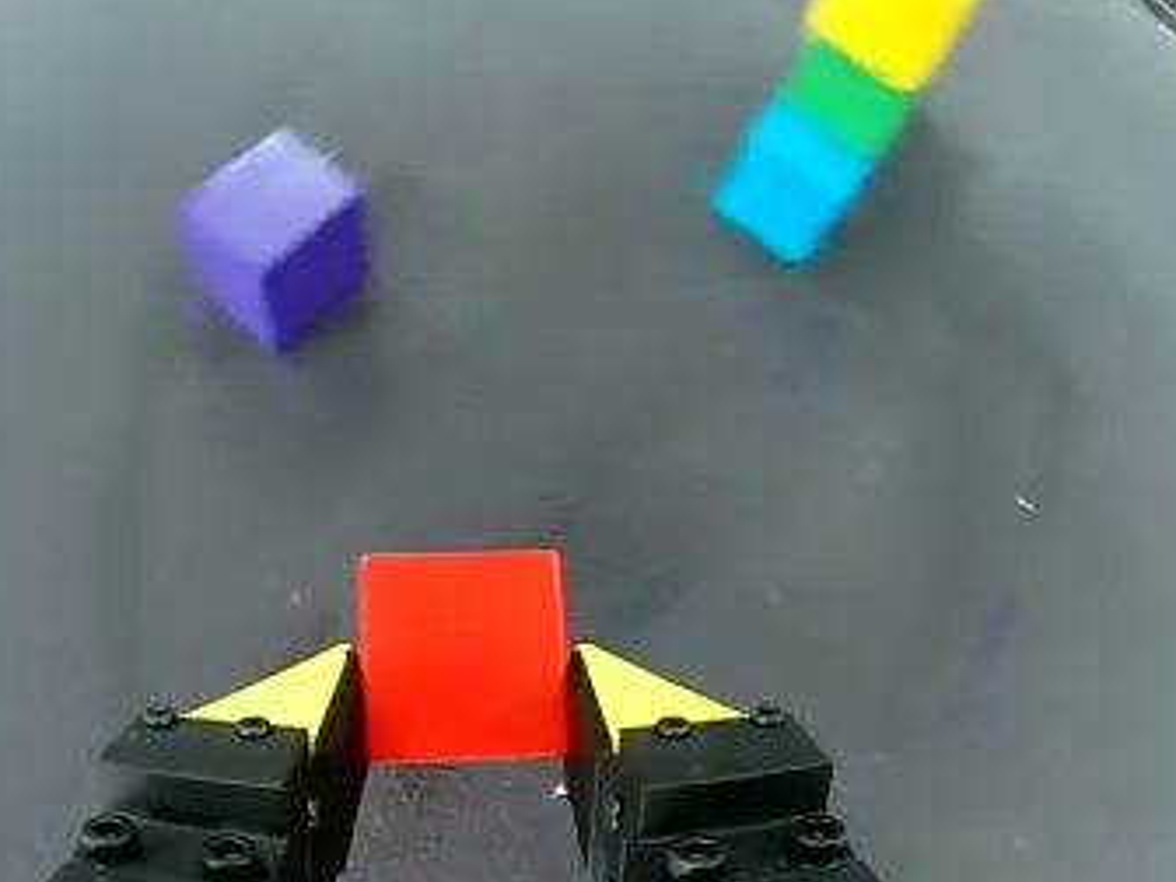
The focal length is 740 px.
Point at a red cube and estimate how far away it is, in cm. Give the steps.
Position in the image: (463, 631)
Endpoints: (358, 656), (568, 656)
Size in the image = 568 - 358 = 210 px
Actual size ≈ 3.0 cm
Depth = focal length · actual size / size in the image = 740 · 3.0 / 210 = 10.6 cm
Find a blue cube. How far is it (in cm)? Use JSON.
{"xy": [792, 183], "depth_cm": 17.7}
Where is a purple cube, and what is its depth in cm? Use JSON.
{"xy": [271, 229], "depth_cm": 14.3}
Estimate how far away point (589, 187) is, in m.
0.195
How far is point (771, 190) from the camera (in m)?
0.182
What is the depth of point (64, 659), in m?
0.128
